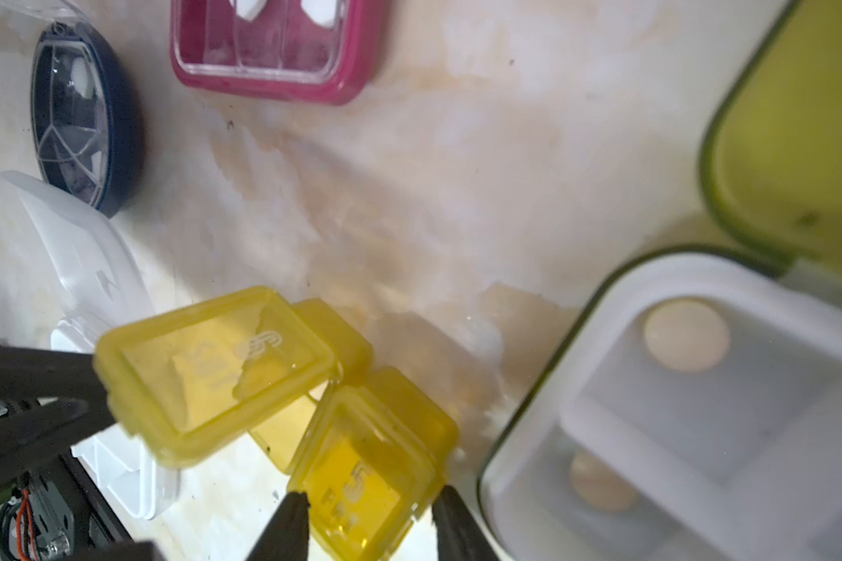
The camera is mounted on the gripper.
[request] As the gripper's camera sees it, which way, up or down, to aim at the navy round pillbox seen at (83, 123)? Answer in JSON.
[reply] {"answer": "up"}
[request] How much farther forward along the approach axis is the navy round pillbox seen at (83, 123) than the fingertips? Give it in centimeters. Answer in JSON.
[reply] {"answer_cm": 10.4}
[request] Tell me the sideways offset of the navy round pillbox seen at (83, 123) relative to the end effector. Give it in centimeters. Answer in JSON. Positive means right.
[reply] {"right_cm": -11.7}
